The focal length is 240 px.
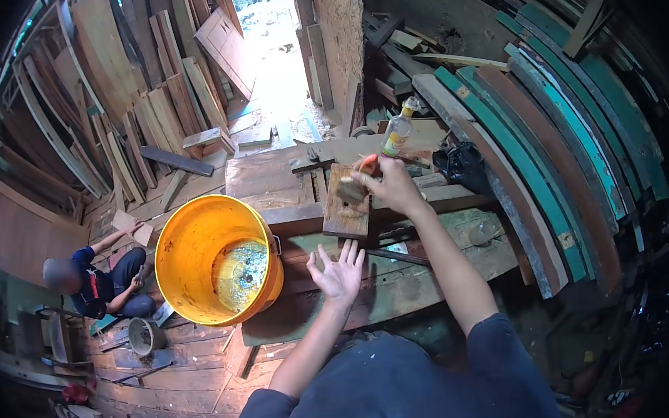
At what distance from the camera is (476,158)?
60.3cm

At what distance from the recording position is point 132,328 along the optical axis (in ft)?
3.843

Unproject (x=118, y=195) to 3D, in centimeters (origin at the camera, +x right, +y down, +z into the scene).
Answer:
(-201.0, -13.9, 151.9)

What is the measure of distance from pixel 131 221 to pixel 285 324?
138.8 centimetres

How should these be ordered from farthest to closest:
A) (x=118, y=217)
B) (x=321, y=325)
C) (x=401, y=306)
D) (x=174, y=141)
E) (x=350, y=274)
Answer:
(x=174, y=141), (x=118, y=217), (x=401, y=306), (x=350, y=274), (x=321, y=325)

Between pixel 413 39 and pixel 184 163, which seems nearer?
pixel 413 39

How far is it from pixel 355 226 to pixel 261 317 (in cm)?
35.5

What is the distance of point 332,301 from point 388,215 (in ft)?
1.129

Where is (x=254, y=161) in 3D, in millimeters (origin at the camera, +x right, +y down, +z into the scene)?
(-275, -167, 780)

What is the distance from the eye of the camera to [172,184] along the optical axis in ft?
5.325

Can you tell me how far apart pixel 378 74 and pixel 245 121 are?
4.104 feet

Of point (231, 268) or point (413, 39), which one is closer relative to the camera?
point (231, 268)

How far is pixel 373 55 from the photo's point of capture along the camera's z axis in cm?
131.8

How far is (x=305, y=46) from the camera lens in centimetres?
135.6

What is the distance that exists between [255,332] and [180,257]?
0.938 ft

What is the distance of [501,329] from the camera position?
0.246 meters

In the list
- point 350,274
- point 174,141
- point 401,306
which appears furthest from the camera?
point 174,141

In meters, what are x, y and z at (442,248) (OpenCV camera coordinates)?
(0.170, 0.061, 0.344)

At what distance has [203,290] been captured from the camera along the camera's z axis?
53.3cm

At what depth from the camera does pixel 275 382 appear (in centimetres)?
34.4

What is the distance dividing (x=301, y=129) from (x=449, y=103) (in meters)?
1.242

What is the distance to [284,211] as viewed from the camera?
1.960ft

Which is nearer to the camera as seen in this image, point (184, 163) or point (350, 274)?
point (350, 274)
